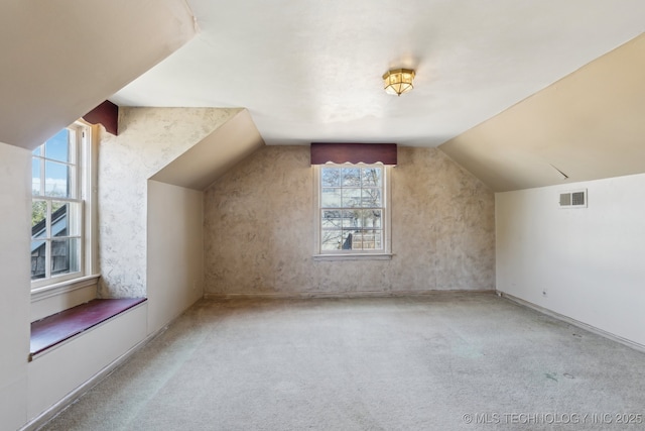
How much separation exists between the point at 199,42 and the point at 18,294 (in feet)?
6.16

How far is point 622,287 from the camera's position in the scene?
3.27 m

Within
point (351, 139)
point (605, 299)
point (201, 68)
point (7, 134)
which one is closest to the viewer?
point (7, 134)

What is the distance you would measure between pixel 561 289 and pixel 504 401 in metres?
2.47

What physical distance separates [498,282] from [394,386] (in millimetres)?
3657

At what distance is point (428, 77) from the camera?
263 centimetres

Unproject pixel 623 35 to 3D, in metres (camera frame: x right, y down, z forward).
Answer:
(1.82, -1.08, 1.98)

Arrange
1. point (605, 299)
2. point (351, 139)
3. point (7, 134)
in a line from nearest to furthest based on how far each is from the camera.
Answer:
point (7, 134) → point (605, 299) → point (351, 139)

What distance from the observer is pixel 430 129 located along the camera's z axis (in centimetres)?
423

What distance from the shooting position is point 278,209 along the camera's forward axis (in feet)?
16.9

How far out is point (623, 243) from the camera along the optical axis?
10.8 ft

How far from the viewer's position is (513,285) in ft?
16.3

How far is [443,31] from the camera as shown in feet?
6.54

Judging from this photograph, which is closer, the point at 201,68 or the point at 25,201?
the point at 25,201

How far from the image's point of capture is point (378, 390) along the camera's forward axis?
7.97ft

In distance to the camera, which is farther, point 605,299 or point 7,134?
point 605,299

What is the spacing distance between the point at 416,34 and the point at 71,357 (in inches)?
124

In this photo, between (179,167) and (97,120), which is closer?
(97,120)

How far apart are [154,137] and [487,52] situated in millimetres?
3027

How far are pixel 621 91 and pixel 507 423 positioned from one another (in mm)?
2461

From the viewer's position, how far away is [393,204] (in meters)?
5.28

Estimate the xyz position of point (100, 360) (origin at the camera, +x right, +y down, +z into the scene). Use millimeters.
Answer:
(-1761, 1150, 2604)

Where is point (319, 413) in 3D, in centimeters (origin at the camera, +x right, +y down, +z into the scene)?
(-2, 130, 216)
